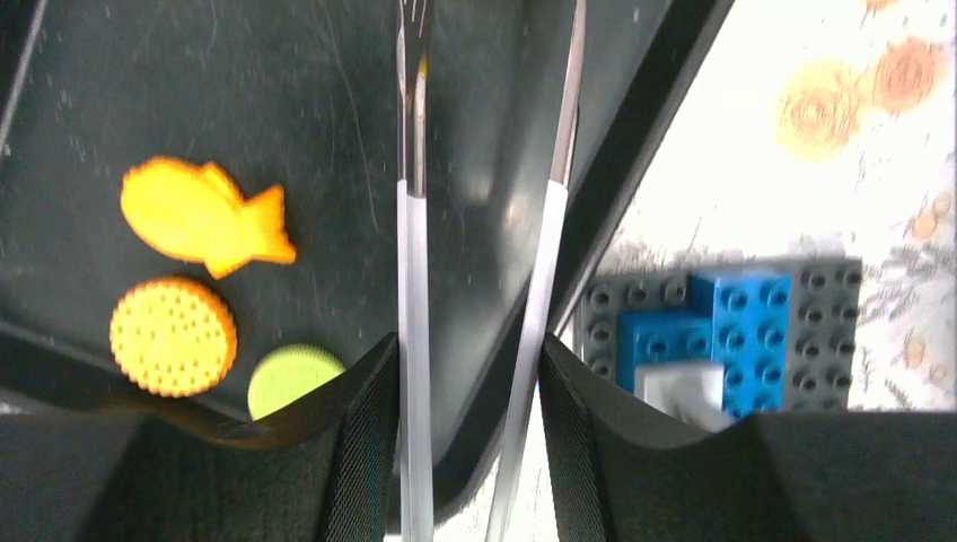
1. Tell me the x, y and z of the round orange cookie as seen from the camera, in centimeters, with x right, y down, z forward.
(-12.3, 2.0, 19.1)
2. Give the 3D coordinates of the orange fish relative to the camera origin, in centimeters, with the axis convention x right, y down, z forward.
(-10.8, -2.4, 17.8)
